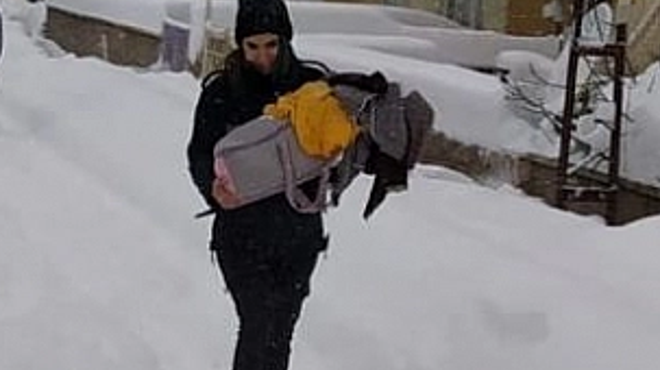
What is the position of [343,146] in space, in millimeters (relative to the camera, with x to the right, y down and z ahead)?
(42, -125, 4744)

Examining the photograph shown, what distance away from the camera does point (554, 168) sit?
1179 centimetres

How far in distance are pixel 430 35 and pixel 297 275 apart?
1608 cm

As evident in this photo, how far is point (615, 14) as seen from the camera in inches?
413

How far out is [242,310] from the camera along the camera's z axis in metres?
5.08

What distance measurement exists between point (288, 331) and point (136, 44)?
16050mm

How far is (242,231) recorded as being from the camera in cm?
491

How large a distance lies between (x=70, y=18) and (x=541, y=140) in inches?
540

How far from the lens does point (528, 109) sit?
475 inches

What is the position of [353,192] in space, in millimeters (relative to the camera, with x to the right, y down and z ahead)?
(158, 50, 9665)

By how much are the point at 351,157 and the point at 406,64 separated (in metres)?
9.13

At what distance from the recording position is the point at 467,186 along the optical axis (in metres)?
10.7

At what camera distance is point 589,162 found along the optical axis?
11492mm

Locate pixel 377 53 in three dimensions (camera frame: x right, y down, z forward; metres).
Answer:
(0.51, -1.41, 15.43)

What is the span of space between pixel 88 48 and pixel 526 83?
11.8 meters

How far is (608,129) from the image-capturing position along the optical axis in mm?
11415

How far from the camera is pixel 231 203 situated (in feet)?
15.6
